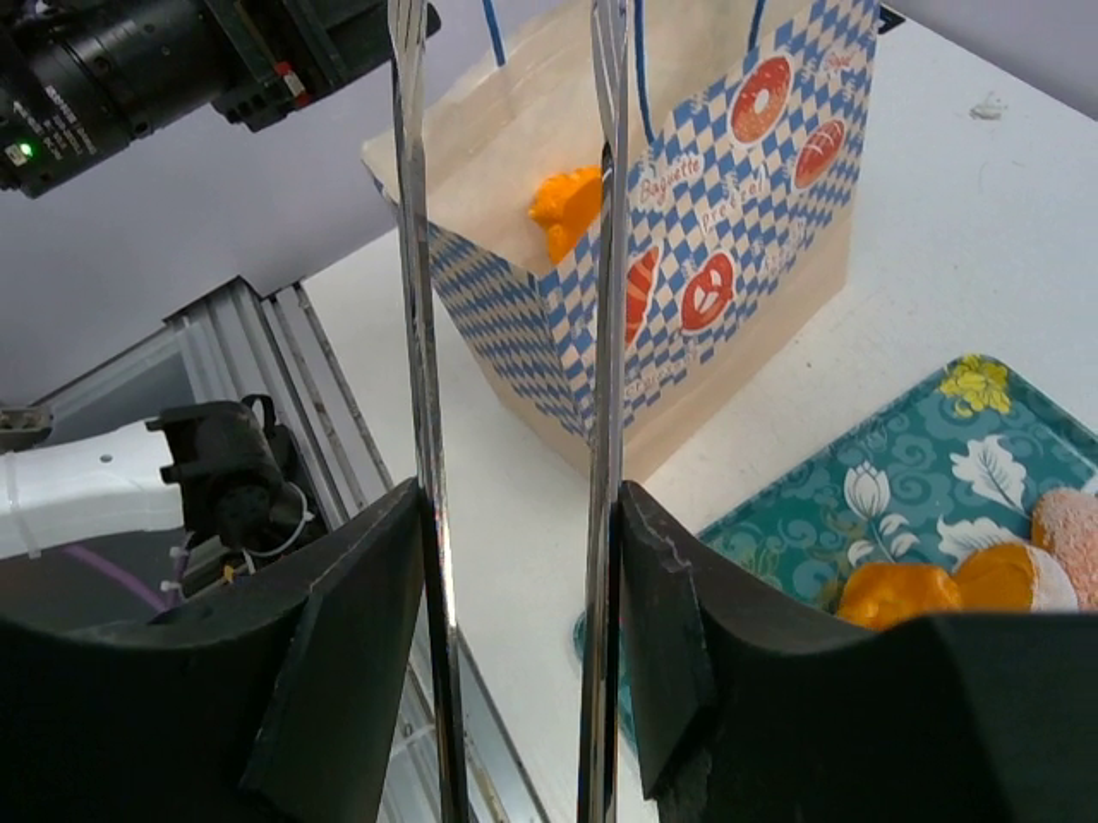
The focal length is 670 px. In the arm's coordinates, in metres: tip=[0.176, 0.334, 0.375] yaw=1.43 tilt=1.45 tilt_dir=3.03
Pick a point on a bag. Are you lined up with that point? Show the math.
Bag: pixel (687, 275)
Going straight down, the gripper lands at: (659, 721)
Gap right in the image ≈ 0.048 m
Gap up in the image ≈ 0.209 m
Image right, in the arm's axes = (cos(yaw), sin(yaw)) = (cos(1.43), sin(1.43)) = (0.140, 0.990)
Image up, in the arm's axes = (-sin(yaw), cos(yaw)) = (-0.990, 0.140)
Move = gap right · image right + gap up · image up = 0.048 · (0.140, 0.990) + 0.209 · (-0.990, 0.140) = (-0.200, 0.077) m
Goal = tip + move = (0.176, 0.334) + (-0.200, 0.077) = (-0.024, 0.411) m
Distance to move = √((-0.200)² + 0.077²) = 0.214 m
Lined up (within 0.02 m)? 0.214 ≥ 0.02, so no
